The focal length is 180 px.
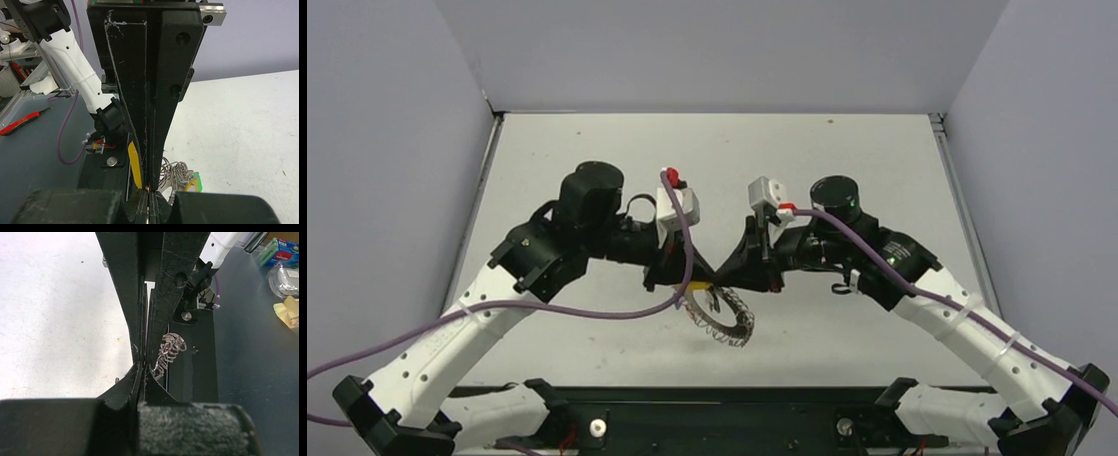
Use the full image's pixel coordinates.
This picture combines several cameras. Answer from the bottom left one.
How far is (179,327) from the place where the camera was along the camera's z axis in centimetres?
52.1

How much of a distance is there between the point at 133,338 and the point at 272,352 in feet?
1.852

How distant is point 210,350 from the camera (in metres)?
0.511

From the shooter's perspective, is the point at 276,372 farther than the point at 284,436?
Yes

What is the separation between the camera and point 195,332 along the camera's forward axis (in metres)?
0.522

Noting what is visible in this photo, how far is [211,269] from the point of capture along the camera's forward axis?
0.419 meters

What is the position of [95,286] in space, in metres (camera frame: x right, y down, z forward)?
(-0.148, -0.170, 0.517)

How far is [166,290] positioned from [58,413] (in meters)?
0.093

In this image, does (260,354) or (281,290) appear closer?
(260,354)

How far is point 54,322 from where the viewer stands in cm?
46.0

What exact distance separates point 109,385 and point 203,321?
0.320 metres

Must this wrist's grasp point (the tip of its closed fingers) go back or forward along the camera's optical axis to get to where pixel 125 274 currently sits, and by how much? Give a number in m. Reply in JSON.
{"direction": "back", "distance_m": 0.046}

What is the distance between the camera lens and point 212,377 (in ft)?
1.593

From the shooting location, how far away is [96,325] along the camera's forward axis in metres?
0.477

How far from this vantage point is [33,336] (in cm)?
43.8

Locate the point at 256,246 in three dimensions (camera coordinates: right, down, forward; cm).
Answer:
(39.2, -36.3, 66.1)

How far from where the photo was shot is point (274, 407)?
0.488m

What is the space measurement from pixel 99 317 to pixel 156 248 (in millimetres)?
409

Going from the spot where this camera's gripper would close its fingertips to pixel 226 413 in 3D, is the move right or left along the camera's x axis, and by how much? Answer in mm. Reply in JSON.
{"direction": "right", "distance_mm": 19}

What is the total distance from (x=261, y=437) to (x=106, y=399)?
1.725 feet

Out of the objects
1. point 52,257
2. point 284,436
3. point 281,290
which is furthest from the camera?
point 281,290

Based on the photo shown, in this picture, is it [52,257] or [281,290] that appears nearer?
[52,257]

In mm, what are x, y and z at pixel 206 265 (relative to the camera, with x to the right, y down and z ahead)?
(131, -182, 411)

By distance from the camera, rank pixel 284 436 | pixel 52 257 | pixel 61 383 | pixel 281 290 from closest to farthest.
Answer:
pixel 61 383
pixel 284 436
pixel 52 257
pixel 281 290

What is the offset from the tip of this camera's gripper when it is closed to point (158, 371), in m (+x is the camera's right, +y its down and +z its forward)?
(0.031, 0.046, 0.311)

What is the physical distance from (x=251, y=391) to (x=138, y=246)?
521mm

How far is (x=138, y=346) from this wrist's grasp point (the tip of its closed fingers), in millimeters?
20
